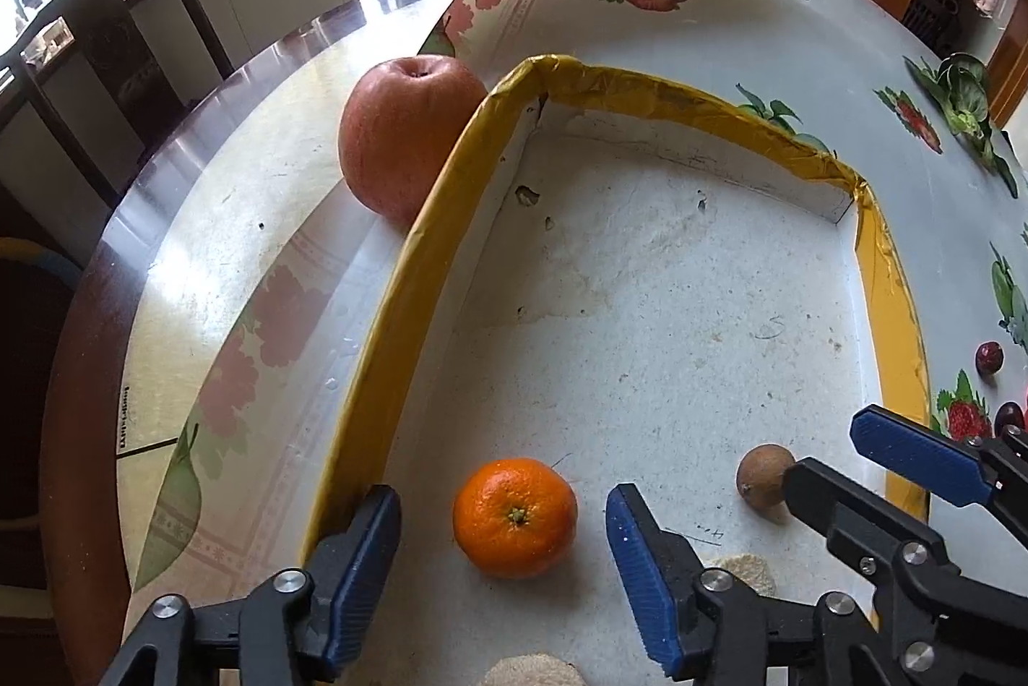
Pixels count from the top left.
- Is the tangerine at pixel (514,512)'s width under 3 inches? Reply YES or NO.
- YES.
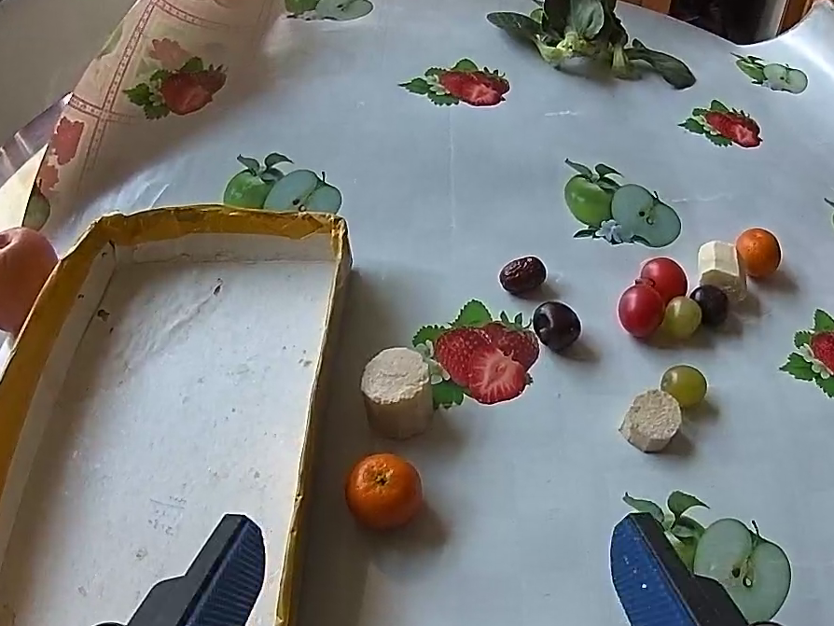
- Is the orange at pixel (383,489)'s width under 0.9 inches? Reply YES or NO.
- NO.
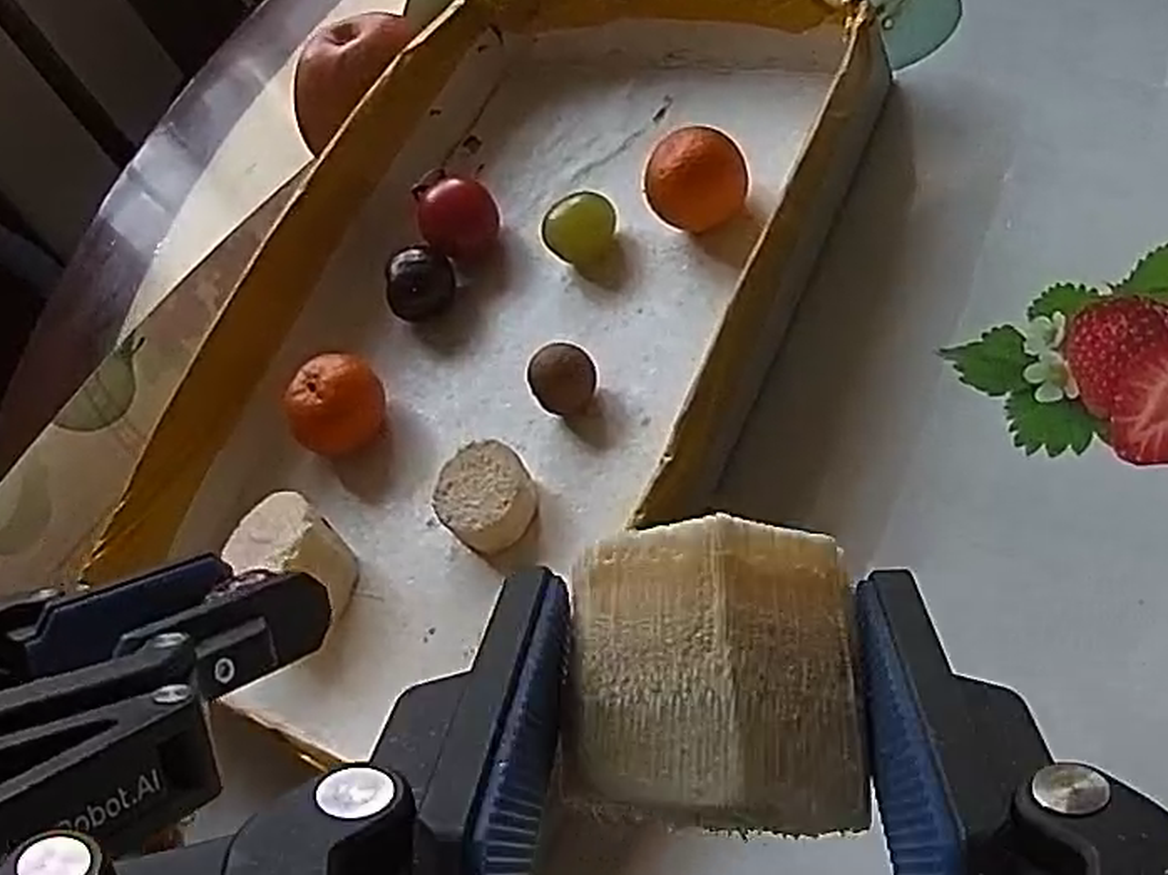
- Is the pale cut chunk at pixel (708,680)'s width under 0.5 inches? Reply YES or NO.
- NO.
